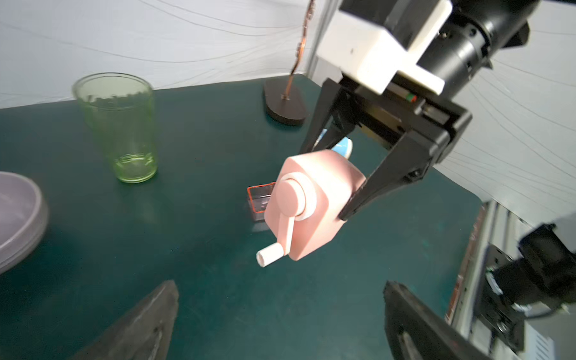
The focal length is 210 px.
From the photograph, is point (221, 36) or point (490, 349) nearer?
point (490, 349)

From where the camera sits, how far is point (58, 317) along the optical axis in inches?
8.52

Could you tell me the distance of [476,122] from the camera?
1.915ft

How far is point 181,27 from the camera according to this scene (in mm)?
476

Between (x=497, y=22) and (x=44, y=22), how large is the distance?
591mm

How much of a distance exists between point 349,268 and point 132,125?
367mm

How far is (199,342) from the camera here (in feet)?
0.779

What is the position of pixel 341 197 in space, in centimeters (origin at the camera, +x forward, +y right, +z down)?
(16.0, 3.9, 1.2)

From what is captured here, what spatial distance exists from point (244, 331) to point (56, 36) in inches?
21.12

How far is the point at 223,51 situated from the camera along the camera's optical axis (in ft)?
1.912

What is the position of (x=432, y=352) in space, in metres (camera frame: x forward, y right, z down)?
(0.068, 0.044, 0.049)

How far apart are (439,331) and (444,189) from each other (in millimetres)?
634

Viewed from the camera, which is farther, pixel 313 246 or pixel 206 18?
pixel 206 18

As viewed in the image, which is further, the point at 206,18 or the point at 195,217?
the point at 206,18

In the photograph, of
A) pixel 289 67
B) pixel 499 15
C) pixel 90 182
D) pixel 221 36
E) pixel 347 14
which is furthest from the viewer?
pixel 289 67

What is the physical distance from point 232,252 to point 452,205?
0.539 metres

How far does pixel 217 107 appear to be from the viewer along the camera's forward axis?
1.748ft

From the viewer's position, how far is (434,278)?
385 mm

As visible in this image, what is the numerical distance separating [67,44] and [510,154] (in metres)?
1.003

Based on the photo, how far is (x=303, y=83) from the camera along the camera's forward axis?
78.0 centimetres

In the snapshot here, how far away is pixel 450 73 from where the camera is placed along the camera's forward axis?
0.492ft

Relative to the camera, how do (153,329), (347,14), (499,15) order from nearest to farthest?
(153,329), (347,14), (499,15)

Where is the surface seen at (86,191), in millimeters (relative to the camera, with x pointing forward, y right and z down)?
(305, -295, 16)
